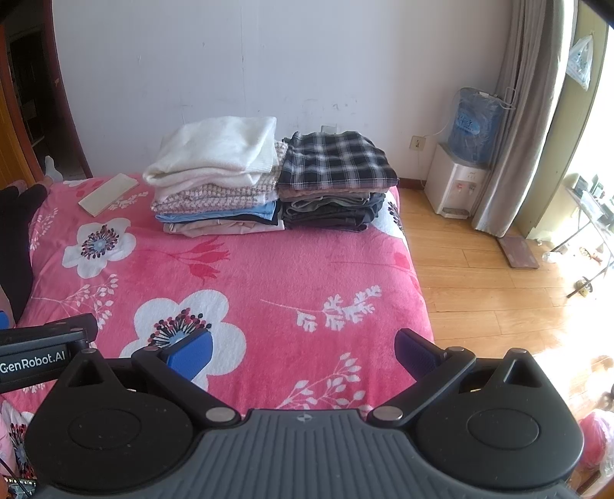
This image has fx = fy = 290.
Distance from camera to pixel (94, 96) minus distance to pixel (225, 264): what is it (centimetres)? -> 52.6
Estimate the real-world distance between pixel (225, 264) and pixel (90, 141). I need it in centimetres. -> 166.5
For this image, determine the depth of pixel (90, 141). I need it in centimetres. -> 135.2
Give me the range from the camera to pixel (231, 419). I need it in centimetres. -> 5.4
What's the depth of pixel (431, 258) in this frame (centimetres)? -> 134.0
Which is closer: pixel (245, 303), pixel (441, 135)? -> pixel (245, 303)
